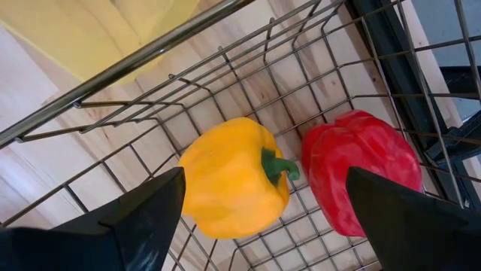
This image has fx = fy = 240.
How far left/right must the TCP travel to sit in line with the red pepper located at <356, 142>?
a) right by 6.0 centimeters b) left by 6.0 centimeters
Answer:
a
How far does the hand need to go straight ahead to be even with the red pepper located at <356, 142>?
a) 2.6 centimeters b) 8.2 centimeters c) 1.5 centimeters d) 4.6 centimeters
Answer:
d
